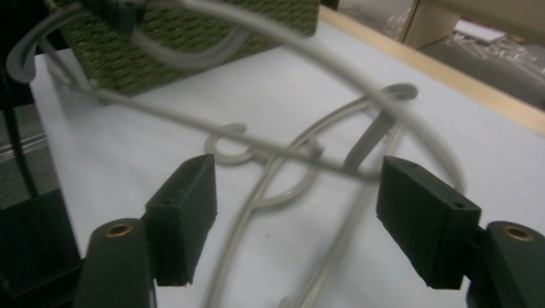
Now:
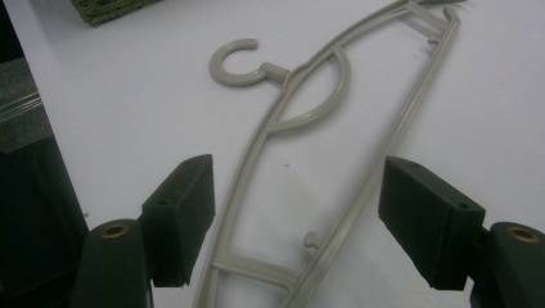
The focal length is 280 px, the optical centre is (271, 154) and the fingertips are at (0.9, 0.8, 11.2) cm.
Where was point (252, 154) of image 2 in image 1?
[239, 226]
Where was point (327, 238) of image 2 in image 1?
[301, 296]
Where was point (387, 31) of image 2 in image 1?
[351, 121]
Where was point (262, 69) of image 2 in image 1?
[250, 151]
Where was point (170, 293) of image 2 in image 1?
out of view
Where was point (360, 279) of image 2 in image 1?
out of view
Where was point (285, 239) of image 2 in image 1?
[265, 301]
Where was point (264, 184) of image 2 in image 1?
[248, 253]
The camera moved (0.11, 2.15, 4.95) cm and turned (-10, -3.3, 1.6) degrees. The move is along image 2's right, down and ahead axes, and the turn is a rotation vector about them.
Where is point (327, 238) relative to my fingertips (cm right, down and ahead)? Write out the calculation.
Match in image 1: (301, 296)
Lens distortion: small
Without the rotation = (301, 296) rotated by (10, 3.3, -1.6) degrees = (318, 239)
Shift in x = 318 - 327 = -9 px, too small to triangulate
Estimated depth ≈ 17.5 cm
Right of the camera = (x - centre x) * depth / focal length = (327 - 271) * 17.5 / 280 = 3.5 cm
Down from the camera = (y - centre y) * depth / focal length = (238 - 154) * 17.5 / 280 = 5.2 cm
From the fingertips = (right, down, depth) - fingertips = (3.5, 5.2, 17.5) - (0.9, 0.8, 11.2) = (2.6, 4.4, 6.3) cm
Is that point where the fingertips would close? no
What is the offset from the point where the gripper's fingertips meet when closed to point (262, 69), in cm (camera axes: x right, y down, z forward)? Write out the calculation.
Match in image 1: (250, 151)
Lens distortion: small
Without the rotation = (250, 151) rotated by (10, 3.3, -1.6) degrees = (265, 102)
Shift in y = 102 - 69 = 33 px
Pixels from centre = 102 - 154 = -52 px
Depth = (focal length * move down - pixels from centre * move ahead) / shift = (280 * 2.15 - (-52) * 4.95) / 33 = (602 - (-257.4)) / 33 = 859.4 / 33 = 26.0 cm
Right of the camera = (x - centre x) * depth / focal length = (262 - 271) * 26.0 / 280 = -0.8 cm
Down from the camera = (y - centre y) * depth / focal length = (69 - 154) * 26.0 / 280 = -7.9 cm
From the fingertips = (right, down, depth) - fingertips = (-0.8, -7.9, 26.0) - (0.9, 0.8, 11.2) = (-1.7, -8.7, 14.8) cm
Is that point where the fingertips would close? no
